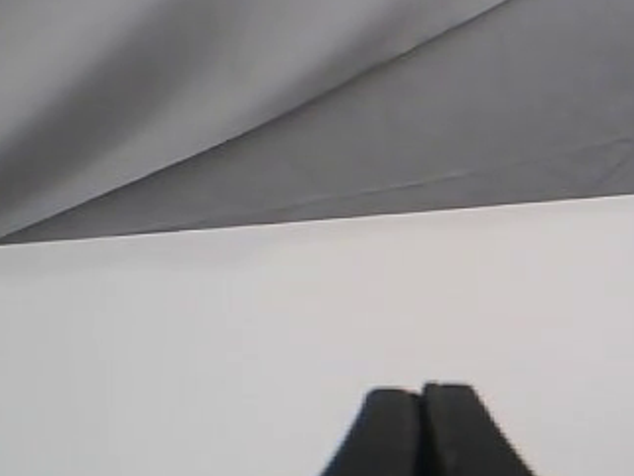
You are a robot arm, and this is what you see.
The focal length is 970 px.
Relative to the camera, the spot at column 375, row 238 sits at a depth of 61.4 cm.
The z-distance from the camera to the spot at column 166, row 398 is 48.2 cm.
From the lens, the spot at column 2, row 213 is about 80.8 cm away.
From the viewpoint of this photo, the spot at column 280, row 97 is 80.5 cm away.
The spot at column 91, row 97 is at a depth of 76.8 cm.
